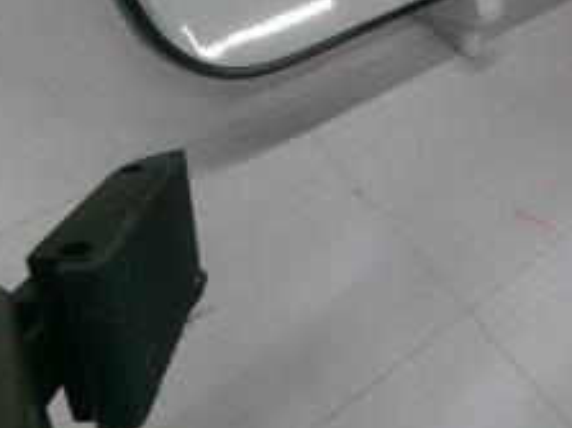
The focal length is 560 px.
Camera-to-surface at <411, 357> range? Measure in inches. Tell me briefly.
Looks like 5.8 inches.
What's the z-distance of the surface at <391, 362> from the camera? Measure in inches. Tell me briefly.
Approximately 5.7 inches.
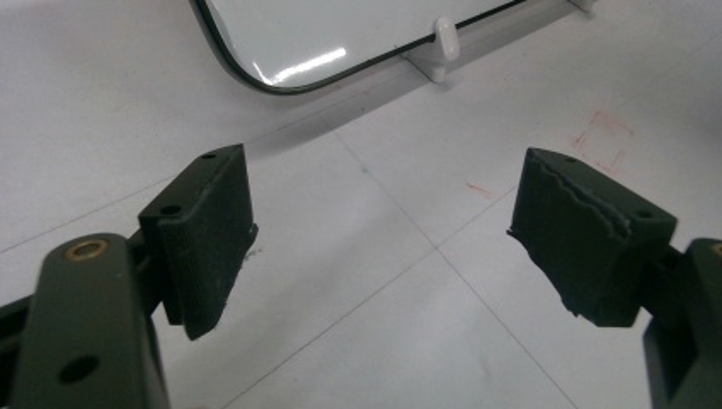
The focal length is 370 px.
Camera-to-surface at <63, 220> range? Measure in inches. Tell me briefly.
Looks like 5.7 inches.
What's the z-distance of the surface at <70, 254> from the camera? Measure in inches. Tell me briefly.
Approximately 2.7 inches.
